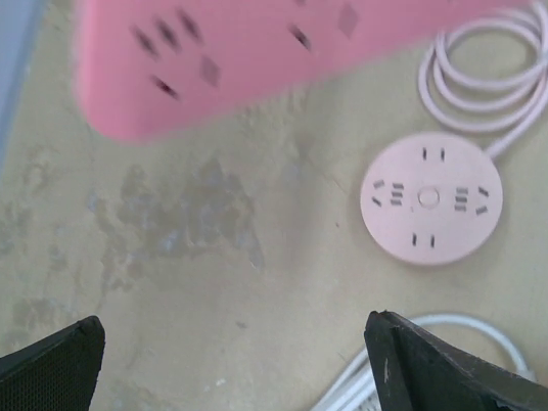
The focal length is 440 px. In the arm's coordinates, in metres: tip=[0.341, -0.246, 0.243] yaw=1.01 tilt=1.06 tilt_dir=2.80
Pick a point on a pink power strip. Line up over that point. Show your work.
Pink power strip: pixel (181, 58)
Spot straight below the gripper: (348, 325)
Gap right in the image ≈ -0.001 m
Gap up in the image ≈ 0.069 m
Image right, in the arm's axes = (cos(yaw), sin(yaw)) = (cos(1.01), sin(1.01)) = (0.532, 0.847)
Image up, in the arm's axes = (-sin(yaw), cos(yaw)) = (-0.847, 0.532)
Move = gap right × image right + gap up × image up = -0.001 × (0.532, 0.847) + 0.069 × (-0.847, 0.532) = (-0.059, 0.036) m
New position = tip + move = (0.341, -0.246) + (-0.059, 0.036) = (0.282, -0.210) m
Length of the move = √((-0.059)² + 0.036²) = 0.069 m
Lined up before the move (within 0.02 m)? 0.069 ≥ 0.02, so no
